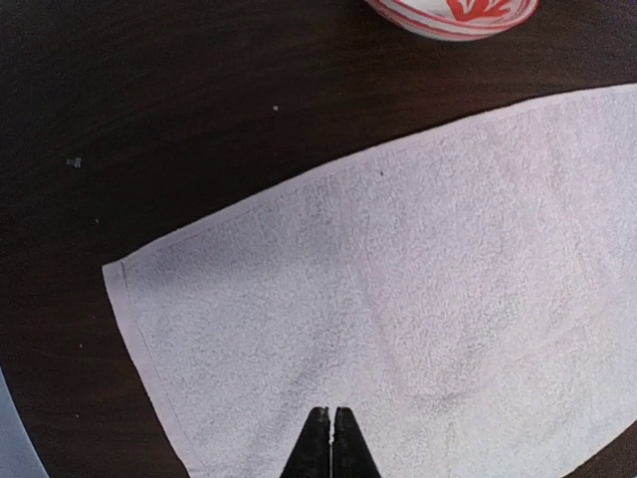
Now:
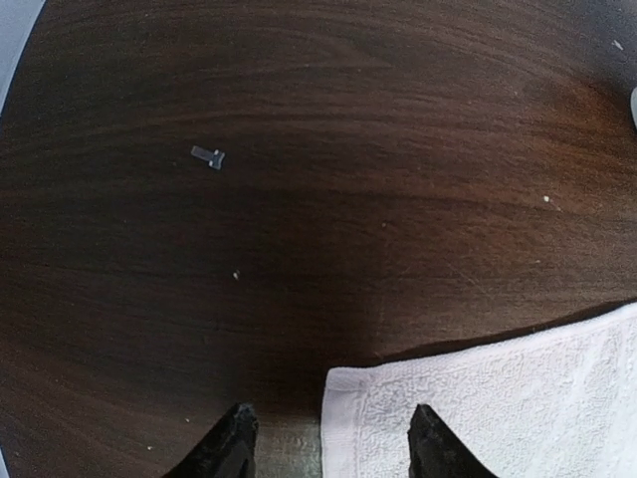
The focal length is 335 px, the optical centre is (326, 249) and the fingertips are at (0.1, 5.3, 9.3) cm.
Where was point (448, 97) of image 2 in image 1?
[191, 72]
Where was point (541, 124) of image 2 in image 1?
[269, 57]
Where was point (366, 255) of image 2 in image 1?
[148, 190]
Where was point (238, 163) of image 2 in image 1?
[87, 160]
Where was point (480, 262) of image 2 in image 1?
[226, 168]
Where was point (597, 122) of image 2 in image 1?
[331, 31]
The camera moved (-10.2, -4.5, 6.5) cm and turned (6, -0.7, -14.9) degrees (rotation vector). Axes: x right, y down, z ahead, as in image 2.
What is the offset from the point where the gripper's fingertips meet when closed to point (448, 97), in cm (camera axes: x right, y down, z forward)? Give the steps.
In image 1: (191, 72)
Lens distortion: too large to triangulate
Depth ≈ 12.2 cm
Right of the camera ≈ 5.0 cm
Down from the camera ≈ -6.2 cm
From the fingertips = (right, down, depth) − fingertips = (5.0, -6.2, 12.2) − (0.1, 5.3, 9.3) = (4.9, -11.5, 2.9) cm
If I closed now, would that point be between the fingertips? no
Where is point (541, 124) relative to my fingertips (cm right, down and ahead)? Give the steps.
In image 1: (269, 57)
Lens distortion: too large to triangulate
Depth ≈ 12.3 cm
Right of the camera ≈ 9.7 cm
Down from the camera ≈ -5.6 cm
From the fingertips = (right, down, depth) − fingertips = (9.7, -5.6, 12.3) − (0.1, 5.3, 9.3) = (9.6, -10.9, 3.0) cm
If I closed now, would that point be between the fingertips? no
